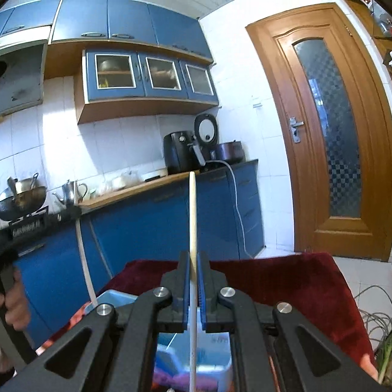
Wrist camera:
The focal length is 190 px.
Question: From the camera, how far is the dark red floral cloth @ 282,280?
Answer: approx. 32.1 cm

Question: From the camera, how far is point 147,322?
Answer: approx. 5.7 cm

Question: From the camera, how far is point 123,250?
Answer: approx. 70.0 cm

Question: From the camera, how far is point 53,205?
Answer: approx. 88.0 cm

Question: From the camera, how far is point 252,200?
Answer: approx. 139.4 cm

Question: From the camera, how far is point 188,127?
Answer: approx. 161.9 cm

